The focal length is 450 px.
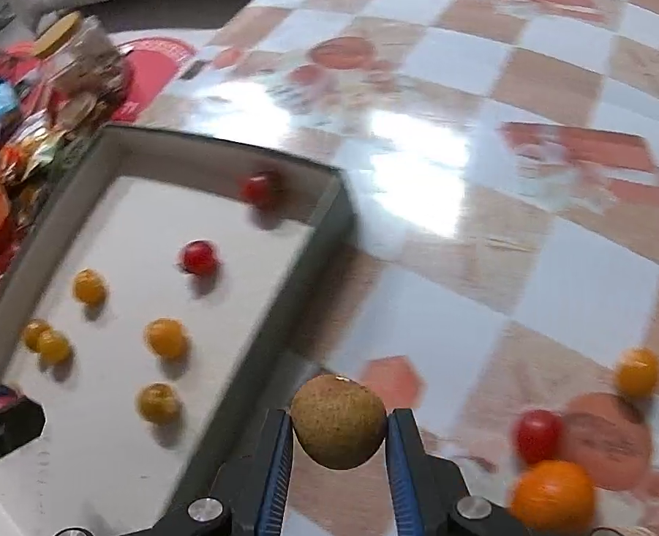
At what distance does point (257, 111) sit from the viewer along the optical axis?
1.008 ft

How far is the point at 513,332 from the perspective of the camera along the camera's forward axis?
0.195 metres

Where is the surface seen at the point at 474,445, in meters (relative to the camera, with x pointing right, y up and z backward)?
(0.063, -0.077, -0.179)

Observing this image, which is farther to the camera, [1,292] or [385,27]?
[385,27]

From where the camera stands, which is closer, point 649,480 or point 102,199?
point 649,480

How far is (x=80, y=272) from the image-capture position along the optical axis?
25.7 centimetres

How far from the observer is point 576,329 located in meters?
0.187

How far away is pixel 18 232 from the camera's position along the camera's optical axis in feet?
1.822

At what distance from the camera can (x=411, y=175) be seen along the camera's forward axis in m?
0.247

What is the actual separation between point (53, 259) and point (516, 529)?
34.1 cm

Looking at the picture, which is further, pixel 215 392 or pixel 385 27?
pixel 385 27

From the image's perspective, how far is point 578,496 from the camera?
0.132m

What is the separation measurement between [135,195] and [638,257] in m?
0.319

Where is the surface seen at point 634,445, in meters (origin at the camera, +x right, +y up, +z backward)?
(0.137, -0.076, -0.156)

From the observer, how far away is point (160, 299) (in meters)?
0.252

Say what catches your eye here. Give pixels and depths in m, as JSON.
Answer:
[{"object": "red tomato", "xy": [537, 433], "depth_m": 0.158}, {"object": "orange", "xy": [552, 496], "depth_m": 0.134}, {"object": "checkered counter", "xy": [493, 266], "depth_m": 0.211}]

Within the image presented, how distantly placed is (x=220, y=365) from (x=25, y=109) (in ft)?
2.765

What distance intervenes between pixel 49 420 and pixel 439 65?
1.143 ft
